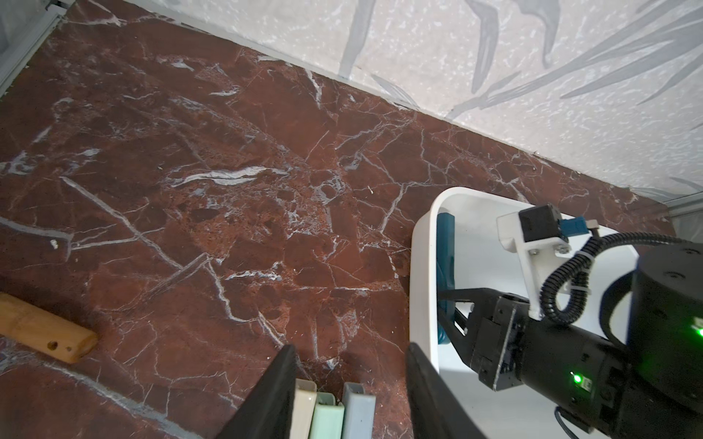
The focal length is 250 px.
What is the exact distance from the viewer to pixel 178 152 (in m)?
0.28

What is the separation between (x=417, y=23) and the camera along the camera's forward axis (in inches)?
12.82

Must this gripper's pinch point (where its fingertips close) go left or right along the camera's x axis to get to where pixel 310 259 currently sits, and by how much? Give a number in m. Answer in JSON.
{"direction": "left", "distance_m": 0.045}

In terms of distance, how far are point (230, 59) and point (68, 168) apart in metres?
0.21

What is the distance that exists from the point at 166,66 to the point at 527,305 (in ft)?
1.48

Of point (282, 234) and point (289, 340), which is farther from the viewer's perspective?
point (282, 234)

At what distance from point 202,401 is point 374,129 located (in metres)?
0.36

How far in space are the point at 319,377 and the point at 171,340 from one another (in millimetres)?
145

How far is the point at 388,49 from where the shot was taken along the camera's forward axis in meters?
0.36

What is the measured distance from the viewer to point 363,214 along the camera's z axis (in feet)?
1.06

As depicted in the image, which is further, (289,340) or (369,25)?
(369,25)

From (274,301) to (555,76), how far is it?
487mm

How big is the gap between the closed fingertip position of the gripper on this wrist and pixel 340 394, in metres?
0.20

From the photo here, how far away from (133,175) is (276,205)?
0.15m

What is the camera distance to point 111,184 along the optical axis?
9.81 inches

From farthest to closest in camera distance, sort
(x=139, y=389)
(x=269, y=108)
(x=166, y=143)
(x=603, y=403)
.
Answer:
1. (x=269, y=108)
2. (x=166, y=143)
3. (x=139, y=389)
4. (x=603, y=403)

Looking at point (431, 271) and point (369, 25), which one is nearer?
point (431, 271)

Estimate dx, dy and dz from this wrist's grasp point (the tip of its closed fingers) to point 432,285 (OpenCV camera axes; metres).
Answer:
(0.081, 0.012, 0.146)

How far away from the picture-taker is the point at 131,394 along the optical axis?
209 millimetres

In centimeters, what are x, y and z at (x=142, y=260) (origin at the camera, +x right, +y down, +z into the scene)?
(-20.1, 3.9, 23.8)

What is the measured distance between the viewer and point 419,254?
0.896ft

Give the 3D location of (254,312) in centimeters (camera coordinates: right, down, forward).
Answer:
(-9.8, 9.2, 25.4)

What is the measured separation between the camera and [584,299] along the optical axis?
187 millimetres

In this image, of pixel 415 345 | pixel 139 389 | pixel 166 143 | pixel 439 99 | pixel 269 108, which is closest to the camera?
pixel 415 345

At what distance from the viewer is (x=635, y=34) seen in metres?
0.31

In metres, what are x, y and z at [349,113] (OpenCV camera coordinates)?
(0.000, -0.145, 0.365)

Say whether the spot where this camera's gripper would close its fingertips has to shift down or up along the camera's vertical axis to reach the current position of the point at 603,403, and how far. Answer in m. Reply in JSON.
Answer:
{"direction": "down", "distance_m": 0.057}
